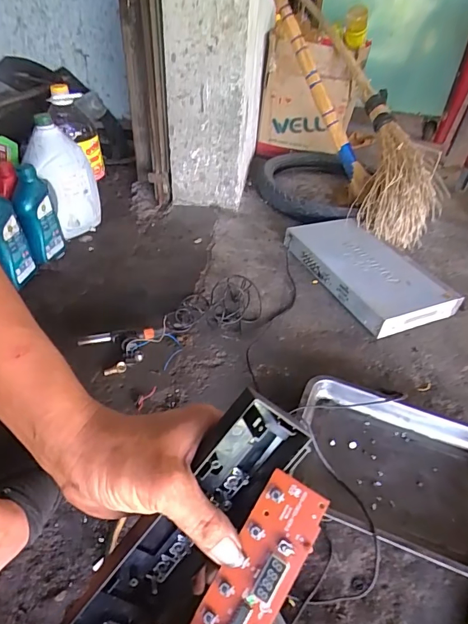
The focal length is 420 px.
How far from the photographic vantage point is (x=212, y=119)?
1.167m

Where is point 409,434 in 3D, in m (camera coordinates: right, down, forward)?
(0.320, 0.225, 0.747)

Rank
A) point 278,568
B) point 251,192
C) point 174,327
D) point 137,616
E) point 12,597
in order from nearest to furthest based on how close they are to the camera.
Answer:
point 278,568 → point 137,616 → point 12,597 → point 174,327 → point 251,192

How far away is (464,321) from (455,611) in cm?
66.6

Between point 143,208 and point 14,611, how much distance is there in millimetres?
1089

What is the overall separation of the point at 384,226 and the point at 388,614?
93.2cm

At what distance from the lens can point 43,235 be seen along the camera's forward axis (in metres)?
1.067

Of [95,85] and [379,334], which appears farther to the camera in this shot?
[95,85]

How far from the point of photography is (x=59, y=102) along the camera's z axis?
1150mm

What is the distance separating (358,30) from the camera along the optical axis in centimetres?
154.4

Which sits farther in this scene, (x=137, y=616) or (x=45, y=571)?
(x=45, y=571)

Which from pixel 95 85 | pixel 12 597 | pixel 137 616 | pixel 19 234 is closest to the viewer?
pixel 137 616

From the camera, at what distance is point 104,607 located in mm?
279

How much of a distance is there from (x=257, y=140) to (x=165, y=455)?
1623 mm

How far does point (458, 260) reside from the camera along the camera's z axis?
1233mm

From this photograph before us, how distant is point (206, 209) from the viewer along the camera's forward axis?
52.18 inches

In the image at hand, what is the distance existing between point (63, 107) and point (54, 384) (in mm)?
1125

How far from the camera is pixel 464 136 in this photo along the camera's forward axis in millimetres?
1742

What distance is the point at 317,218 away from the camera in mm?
1251

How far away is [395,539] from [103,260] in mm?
880

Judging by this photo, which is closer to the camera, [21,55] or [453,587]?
[453,587]

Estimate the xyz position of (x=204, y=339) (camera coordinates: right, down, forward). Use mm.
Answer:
(-64, 59, 889)

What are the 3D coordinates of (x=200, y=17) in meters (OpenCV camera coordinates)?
(-0.081, -0.710, 1.031)
